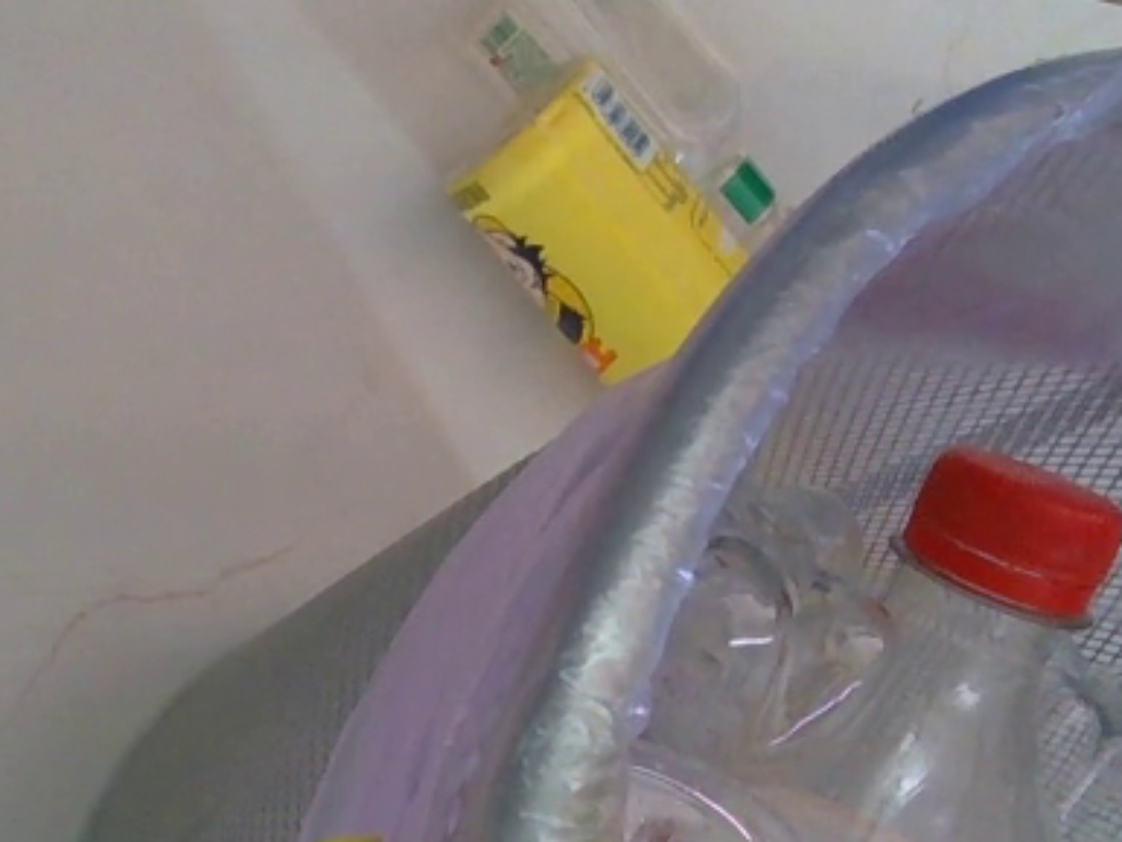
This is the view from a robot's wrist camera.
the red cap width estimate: 2 centimetres
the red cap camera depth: 19 centimetres
